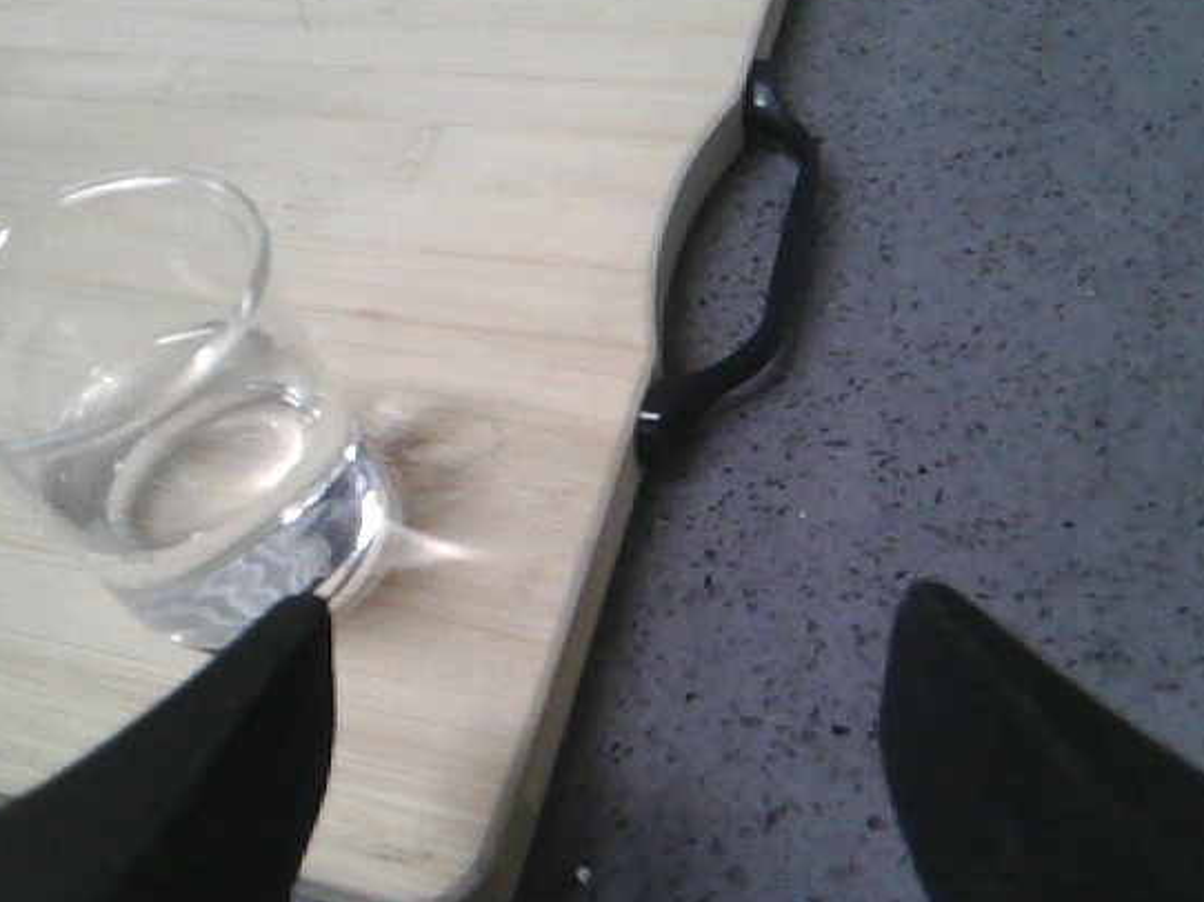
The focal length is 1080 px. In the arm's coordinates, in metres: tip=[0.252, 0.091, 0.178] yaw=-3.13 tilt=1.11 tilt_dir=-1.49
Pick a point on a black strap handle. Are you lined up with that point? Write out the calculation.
Black strap handle: at (676, 398)
Where the gripper would land, going straight down: (699, 861)
Error right in the picture ≈ 0.004 m
Error up in the picture ≈ 0.075 m
Picture right, in the arm's axes = (cos(yaw), sin(yaw)) = (cos(-3.13), sin(-3.13)) = (-1.000, -0.012)
Picture up, in the arm's axes = (-sin(yaw), cos(yaw)) = (0.012, -1.000)
Move = error right * picture right + error up * picture up = 0.004 * (-1.000, -0.012) + 0.075 * (0.012, -1.000) = (-0.003, -0.075) m
Goal = tip + move = (0.252, 0.091) + (-0.003, -0.075) = (0.249, 0.016) m
Distance to move = sqrt((-0.003)^2 + (-0.075)^2) = 0.075 m
Lined up (within 0.02 m)? 0.075 >= 0.02, so no
